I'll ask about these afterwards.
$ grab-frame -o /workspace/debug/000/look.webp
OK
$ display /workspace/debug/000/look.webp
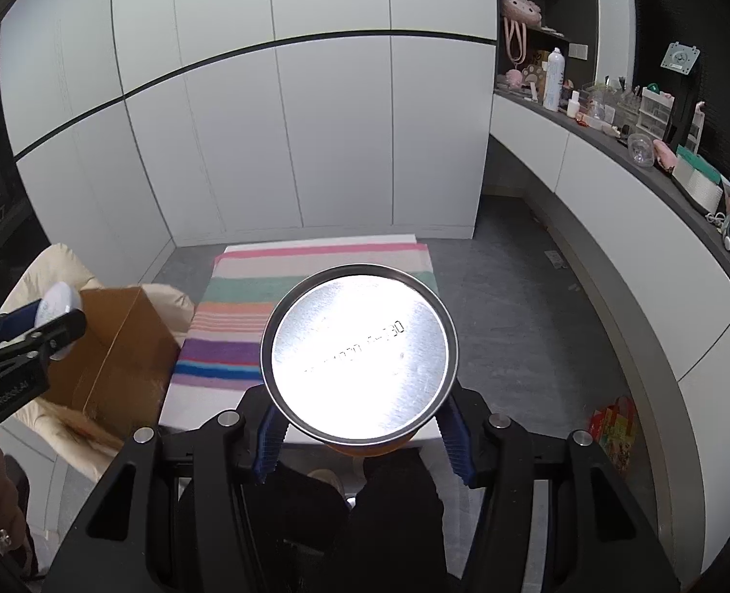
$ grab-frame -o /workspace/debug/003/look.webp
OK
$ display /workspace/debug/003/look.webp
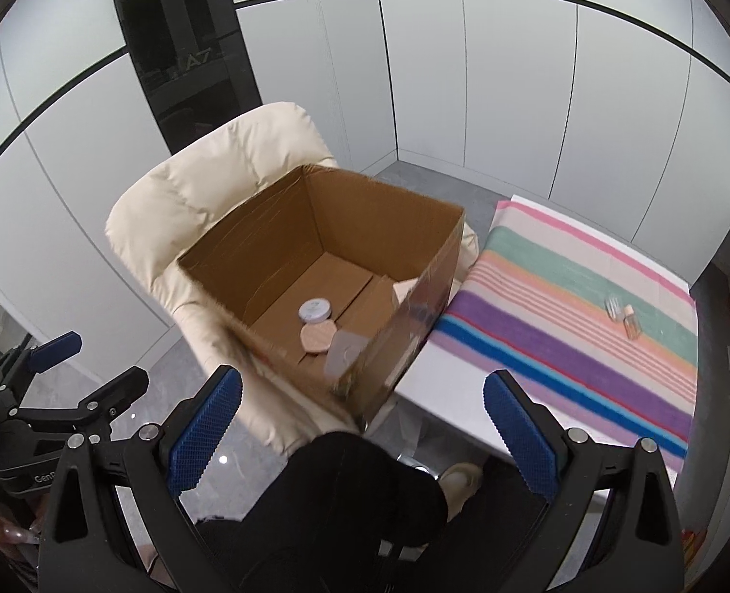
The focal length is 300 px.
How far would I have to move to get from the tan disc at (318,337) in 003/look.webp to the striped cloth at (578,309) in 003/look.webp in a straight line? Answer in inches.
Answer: ~18 inches
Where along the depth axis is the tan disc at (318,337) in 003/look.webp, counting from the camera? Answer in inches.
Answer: ~19 inches
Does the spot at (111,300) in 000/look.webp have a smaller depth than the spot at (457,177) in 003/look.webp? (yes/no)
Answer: yes
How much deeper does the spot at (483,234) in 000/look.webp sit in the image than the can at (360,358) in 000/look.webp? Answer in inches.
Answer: ~59 inches
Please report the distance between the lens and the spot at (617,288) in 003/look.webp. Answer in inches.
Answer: ~17 inches
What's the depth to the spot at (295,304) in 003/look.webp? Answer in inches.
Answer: ~22 inches
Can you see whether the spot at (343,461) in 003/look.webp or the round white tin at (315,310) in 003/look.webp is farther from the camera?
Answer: the round white tin at (315,310) in 003/look.webp
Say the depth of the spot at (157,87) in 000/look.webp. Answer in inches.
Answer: ~36 inches
